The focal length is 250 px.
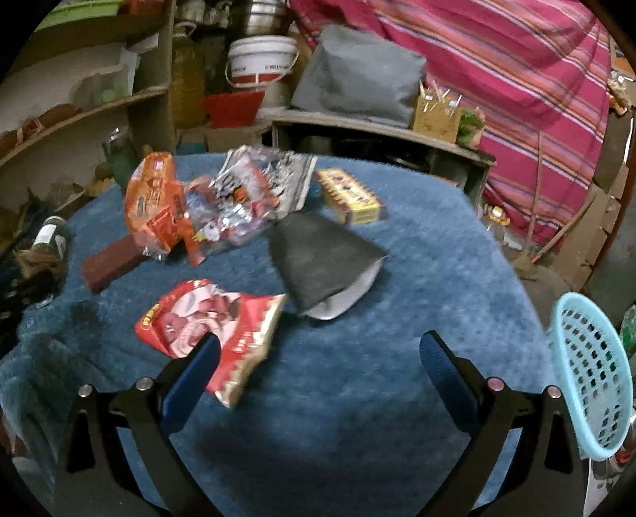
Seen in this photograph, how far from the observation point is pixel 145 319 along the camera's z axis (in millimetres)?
138

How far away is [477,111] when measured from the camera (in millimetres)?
717

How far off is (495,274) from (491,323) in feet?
0.26

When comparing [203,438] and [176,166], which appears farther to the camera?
[176,166]

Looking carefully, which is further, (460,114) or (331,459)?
(460,114)

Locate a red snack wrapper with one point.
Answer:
[211, 326]

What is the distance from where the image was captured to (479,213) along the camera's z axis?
3.309 ft

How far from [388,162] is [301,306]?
760 millimetres

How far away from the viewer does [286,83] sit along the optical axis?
83.2 cm

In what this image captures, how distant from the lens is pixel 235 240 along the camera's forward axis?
0.24 meters

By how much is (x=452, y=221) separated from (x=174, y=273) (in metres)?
0.35

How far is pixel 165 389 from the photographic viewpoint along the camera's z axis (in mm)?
61

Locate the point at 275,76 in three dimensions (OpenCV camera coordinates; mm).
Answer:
(-177, -745, 772)

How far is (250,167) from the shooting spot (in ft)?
0.77

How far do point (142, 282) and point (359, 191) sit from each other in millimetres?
280

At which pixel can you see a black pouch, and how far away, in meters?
[322, 267], 0.170 meters

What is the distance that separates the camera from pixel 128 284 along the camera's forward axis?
7.43 inches

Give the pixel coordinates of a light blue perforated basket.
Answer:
[592, 378]

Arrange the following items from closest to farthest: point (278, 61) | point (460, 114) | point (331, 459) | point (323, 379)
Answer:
1. point (331, 459)
2. point (323, 379)
3. point (460, 114)
4. point (278, 61)

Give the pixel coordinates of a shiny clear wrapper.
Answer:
[254, 191]

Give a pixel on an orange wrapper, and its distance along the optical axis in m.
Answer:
(155, 199), 0.246 m

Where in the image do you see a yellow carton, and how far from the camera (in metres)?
(354,195), 0.306 metres

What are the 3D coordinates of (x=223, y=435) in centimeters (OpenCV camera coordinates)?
(-5.5, 10.1, 10.7)
